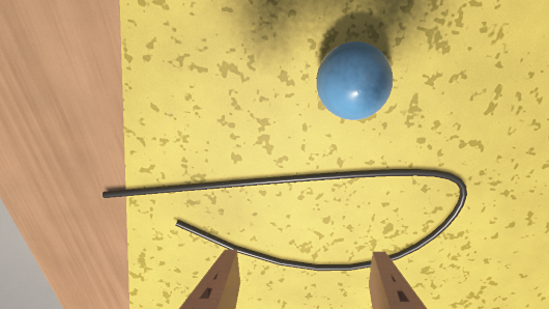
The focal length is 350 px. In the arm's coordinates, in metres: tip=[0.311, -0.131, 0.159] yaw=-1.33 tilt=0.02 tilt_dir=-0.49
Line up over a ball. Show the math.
Ball: at (354, 80)
Going straight down, the gripper lands at: (304, 134)
Error right in the picture ≈ 0.025 m
Error up in the picture ≈ 0.045 m
Picture right, in the arm's axes = (cos(yaw), sin(yaw)) = (cos(-1.33), sin(-1.33)) = (0.238, -0.971)
Picture up, in the arm's axes = (-sin(yaw), cos(yaw)) = (0.971, 0.238)
Move = error right * picture right + error up * picture up = 0.025 * (0.238, -0.971) + 0.045 * (0.971, 0.238) = (0.050, -0.014) m
Target = tip + move = (0.311, -0.131) + (0.050, -0.014) = (0.361, -0.145) m
Length of the move = sqrt(0.050^2 + (-0.014)^2) = 0.052 m
Lined up before moving (within 0.02 m)? 0.052 >= 0.02, so no
